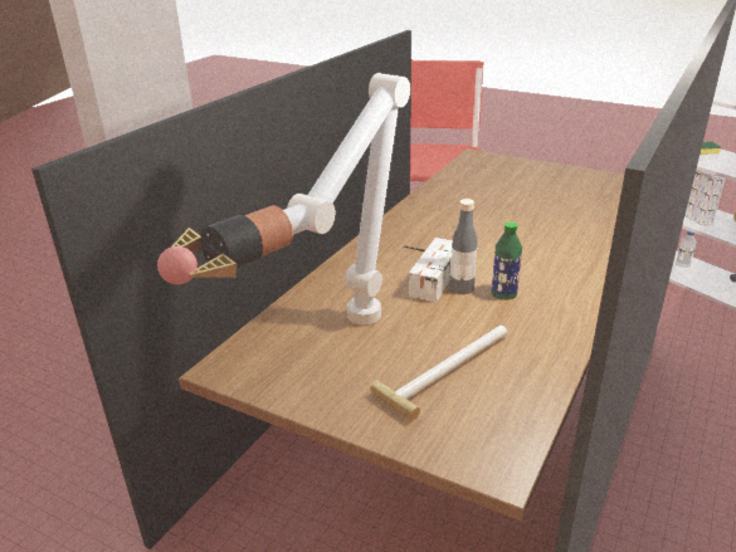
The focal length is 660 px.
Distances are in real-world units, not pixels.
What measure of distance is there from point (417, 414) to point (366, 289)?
330 mm

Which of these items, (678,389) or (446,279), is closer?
(446,279)

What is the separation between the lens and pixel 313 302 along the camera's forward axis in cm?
158.6

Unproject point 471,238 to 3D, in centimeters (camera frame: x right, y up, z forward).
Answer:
(24.0, 8.7, 153.1)

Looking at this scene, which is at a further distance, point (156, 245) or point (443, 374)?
point (156, 245)

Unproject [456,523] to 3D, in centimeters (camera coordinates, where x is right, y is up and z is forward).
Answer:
(24.5, -68.8, 182.3)

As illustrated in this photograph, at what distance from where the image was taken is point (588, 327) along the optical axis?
4.815 ft

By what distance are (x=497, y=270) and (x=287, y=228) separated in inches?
24.85

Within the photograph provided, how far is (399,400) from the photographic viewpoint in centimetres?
123.3

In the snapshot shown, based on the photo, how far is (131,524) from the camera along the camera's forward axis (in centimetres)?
185.5

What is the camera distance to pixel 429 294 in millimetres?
1570

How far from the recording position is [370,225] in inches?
55.91

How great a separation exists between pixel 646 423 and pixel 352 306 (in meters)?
1.219

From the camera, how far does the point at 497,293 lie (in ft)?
5.166

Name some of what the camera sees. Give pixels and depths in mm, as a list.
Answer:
- bottle (463, 252): 1543 mm
- box (432, 272): 1560 mm
- ball (176, 264): 977 mm

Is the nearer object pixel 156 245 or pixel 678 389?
pixel 156 245

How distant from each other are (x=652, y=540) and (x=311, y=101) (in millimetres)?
1555

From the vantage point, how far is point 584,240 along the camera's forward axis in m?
1.833
